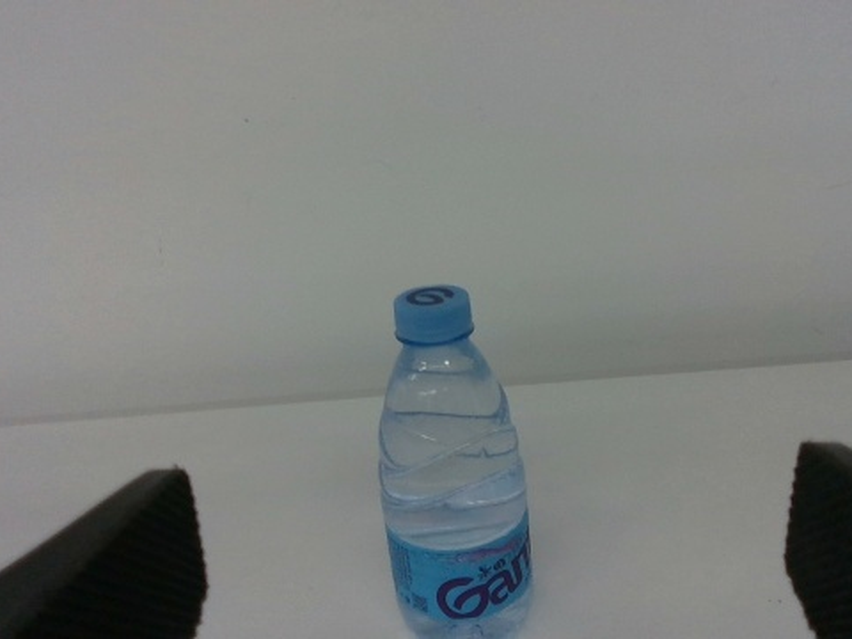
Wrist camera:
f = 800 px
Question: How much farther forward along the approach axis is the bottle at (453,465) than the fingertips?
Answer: about 18.0 cm

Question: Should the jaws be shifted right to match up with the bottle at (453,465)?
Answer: nope

